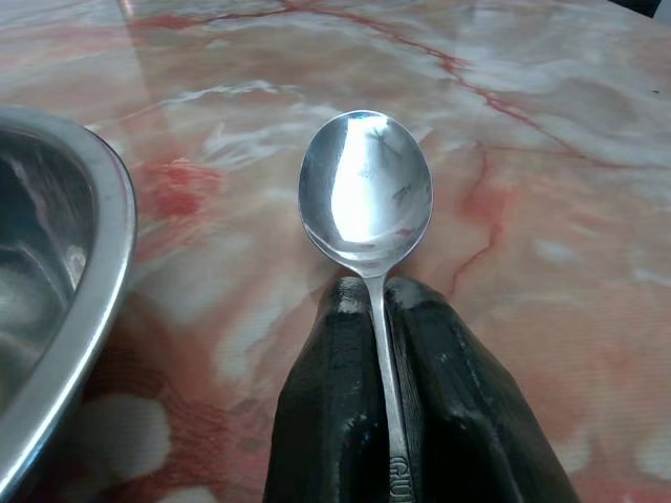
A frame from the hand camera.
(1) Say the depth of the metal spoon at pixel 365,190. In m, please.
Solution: 0.129
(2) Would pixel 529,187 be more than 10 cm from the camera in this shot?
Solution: Yes
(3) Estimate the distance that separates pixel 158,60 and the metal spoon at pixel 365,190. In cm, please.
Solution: 24.6
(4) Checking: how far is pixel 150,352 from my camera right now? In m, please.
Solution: 0.117
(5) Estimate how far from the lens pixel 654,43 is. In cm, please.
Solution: 31.5
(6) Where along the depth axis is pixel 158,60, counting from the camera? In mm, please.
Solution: 301
